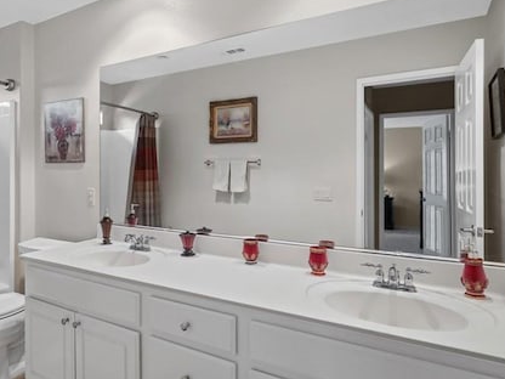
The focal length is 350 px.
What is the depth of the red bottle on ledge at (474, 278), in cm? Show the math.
Endpoints: (474, 252), (474, 297)
Actual size ≈ 15.8 cm
Apparent size = 297 − 252 = 45 px
Distance from the camera = focal length × actual size ÷ apparent size = 350 × 15.8 ÷ 45 = 122.9 cm
